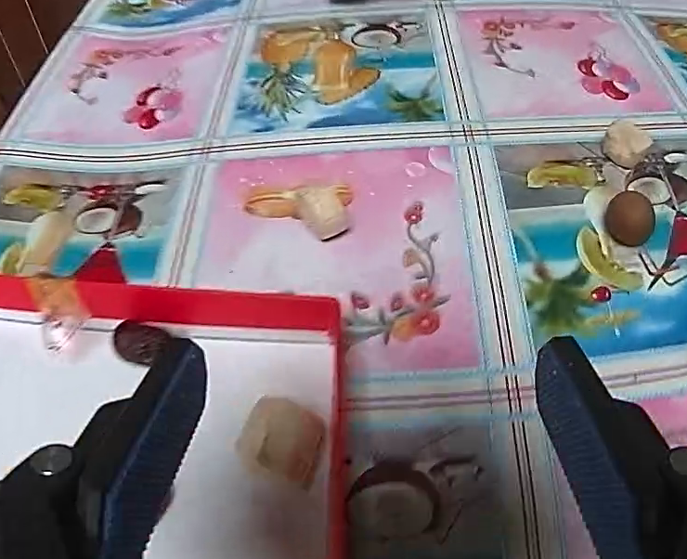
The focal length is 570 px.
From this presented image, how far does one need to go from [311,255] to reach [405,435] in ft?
0.309

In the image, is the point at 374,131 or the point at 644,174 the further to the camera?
the point at 374,131

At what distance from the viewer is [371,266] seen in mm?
252

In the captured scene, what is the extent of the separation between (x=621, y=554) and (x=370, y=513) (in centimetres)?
13.1

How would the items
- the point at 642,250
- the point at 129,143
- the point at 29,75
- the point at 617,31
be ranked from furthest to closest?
the point at 29,75 → the point at 617,31 → the point at 129,143 → the point at 642,250

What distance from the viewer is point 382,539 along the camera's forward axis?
18.3cm

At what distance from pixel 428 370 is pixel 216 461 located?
8.8 centimetres

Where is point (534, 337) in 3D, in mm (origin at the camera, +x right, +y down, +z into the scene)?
(77, 25, 223)

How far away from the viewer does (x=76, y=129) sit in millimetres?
327

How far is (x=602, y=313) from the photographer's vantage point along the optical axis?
22.4 cm

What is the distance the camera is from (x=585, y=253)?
24.3 centimetres

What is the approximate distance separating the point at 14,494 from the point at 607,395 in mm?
98

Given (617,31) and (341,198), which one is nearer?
(341,198)

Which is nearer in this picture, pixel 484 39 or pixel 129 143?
pixel 129 143

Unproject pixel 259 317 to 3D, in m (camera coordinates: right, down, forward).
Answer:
(-0.032, 0.015, 0.219)

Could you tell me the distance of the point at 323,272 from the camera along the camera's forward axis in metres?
0.252

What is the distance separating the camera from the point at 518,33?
0.352 meters

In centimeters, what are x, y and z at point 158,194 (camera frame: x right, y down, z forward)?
(-9.9, -4.3, 29.2)

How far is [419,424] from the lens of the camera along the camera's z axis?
20.8 centimetres

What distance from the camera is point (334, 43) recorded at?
36.1 centimetres

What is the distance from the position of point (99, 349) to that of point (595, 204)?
238mm

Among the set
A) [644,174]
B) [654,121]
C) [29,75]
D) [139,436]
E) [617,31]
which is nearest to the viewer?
[139,436]

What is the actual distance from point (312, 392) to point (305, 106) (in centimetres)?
17.9
